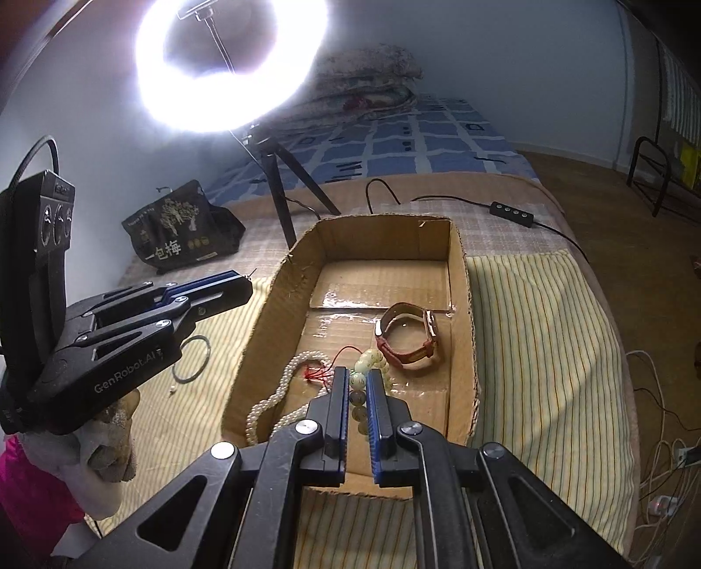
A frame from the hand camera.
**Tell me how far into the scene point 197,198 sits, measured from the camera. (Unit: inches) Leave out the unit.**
14

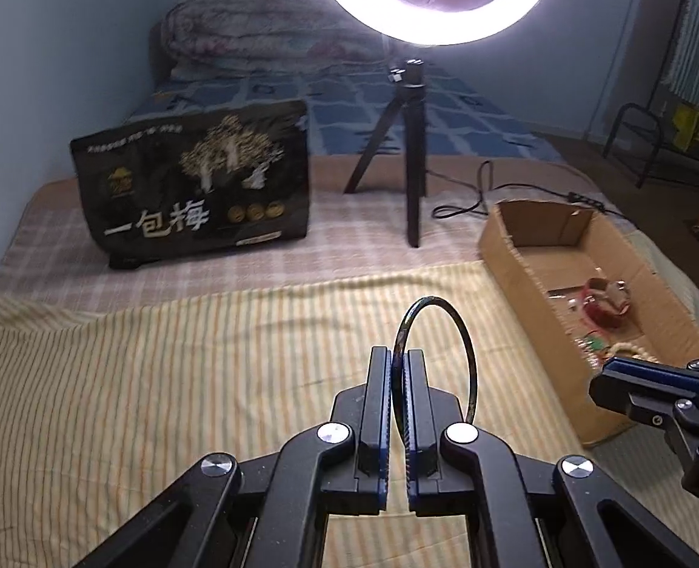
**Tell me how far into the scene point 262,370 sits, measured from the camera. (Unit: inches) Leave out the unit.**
11

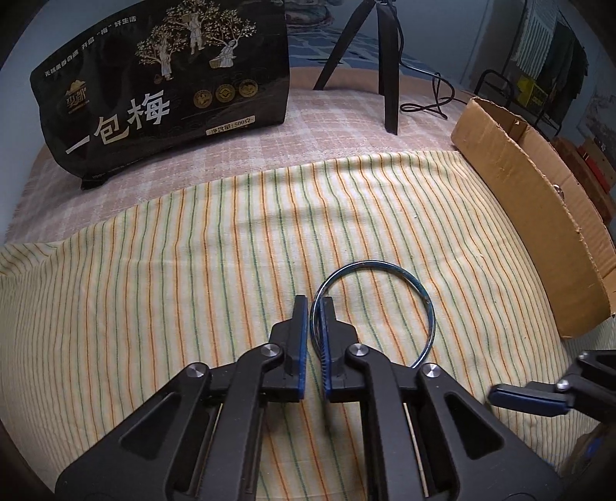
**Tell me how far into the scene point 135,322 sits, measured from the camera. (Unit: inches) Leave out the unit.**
4

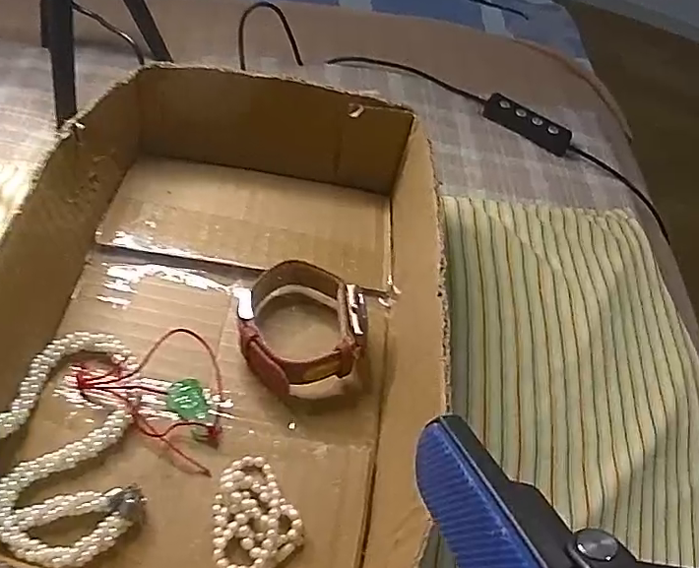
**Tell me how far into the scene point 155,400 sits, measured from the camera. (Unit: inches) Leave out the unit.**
10

